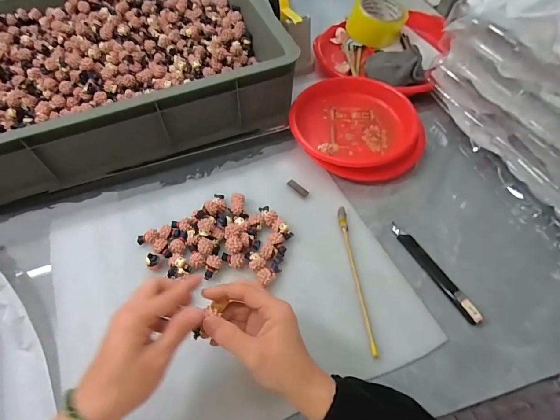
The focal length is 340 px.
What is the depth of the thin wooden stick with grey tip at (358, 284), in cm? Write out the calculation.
Edge pixels: (340, 207), (375, 359)
Actual span across the line of sight ~ 18.7 cm
Span in pixels = sqrt((375 - 340)**2 + (359 - 207)**2) = 156 px
Distance from the camera = focal length * actual span / span in pixels = 340 * 18.7 / 156 = 40.8 cm
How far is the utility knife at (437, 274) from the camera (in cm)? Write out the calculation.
Edge pixels: (392, 222), (480, 323)
Actual span across the line of sight ~ 15.8 cm
Span in pixels = sqrt((480 - 392)**2 + (323 - 222)**2) = 134 px
Distance from the camera = focal length * actual span / span in pixels = 340 * 15.8 / 134 = 40.1 cm
